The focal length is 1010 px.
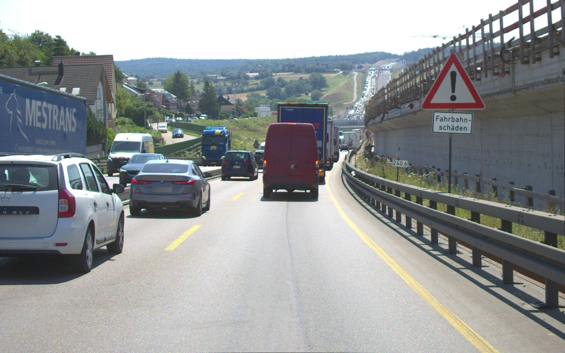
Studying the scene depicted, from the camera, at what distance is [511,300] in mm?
11232

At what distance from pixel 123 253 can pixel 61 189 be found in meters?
3.46

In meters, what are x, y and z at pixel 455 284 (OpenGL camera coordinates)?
(2.18, -1.38, -12.60)

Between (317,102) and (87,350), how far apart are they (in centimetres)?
4358

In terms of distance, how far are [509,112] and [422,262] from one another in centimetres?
1750

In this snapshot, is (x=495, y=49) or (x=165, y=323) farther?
(x=495, y=49)

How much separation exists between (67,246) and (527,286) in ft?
18.3

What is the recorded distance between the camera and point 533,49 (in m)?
24.7

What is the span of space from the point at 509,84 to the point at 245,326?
20625 millimetres

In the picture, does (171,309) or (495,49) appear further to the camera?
(495,49)

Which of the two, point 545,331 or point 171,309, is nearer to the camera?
point 545,331

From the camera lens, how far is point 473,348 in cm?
812

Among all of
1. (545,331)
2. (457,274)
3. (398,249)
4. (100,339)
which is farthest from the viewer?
(398,249)

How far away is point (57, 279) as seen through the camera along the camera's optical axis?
12357 millimetres

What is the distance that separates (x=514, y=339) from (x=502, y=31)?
20.7m

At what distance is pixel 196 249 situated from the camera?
54.8 ft

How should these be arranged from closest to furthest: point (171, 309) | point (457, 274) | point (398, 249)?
point (171, 309) < point (457, 274) < point (398, 249)

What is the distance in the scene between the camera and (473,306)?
10616 millimetres

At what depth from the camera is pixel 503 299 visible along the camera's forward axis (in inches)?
444

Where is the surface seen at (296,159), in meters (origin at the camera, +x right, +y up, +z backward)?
(0.54, 0.45, -34.19)

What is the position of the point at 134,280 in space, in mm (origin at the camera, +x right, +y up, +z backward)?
(-1818, -1329, -12519)

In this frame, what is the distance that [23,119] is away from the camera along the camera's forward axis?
108 ft

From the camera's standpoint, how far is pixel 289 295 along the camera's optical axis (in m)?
11.4
